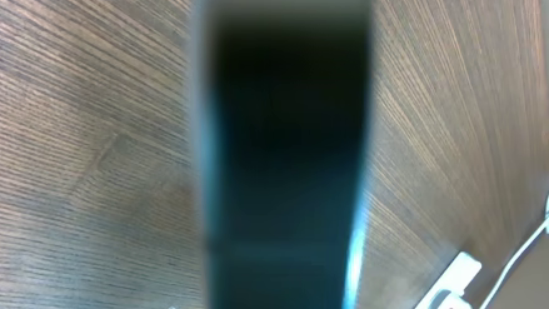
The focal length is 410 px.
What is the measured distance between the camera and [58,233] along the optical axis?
0.193 m

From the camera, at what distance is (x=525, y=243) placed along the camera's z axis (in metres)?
0.780

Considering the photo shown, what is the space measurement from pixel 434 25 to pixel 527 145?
32.6cm

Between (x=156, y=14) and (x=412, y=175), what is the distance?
278mm

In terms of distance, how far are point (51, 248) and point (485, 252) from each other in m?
0.643

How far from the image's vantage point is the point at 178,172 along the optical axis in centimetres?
21.7

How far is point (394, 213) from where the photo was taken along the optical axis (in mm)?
387

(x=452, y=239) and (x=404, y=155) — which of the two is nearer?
(x=404, y=155)

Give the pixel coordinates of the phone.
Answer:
(282, 154)

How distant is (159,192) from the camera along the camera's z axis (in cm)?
21.6

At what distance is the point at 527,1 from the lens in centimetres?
34.3

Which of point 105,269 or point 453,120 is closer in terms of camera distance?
point 105,269

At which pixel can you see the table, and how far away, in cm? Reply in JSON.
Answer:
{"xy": [31, 116], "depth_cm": 16.2}

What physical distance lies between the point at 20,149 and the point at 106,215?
0.054 m

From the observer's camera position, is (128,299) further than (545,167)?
No

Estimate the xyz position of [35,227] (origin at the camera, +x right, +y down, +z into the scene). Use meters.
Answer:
(-0.109, 0.033, 0.185)

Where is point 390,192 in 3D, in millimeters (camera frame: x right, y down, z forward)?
(105, 34, 364)

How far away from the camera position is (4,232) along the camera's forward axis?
178 millimetres

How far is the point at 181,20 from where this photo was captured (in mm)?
179
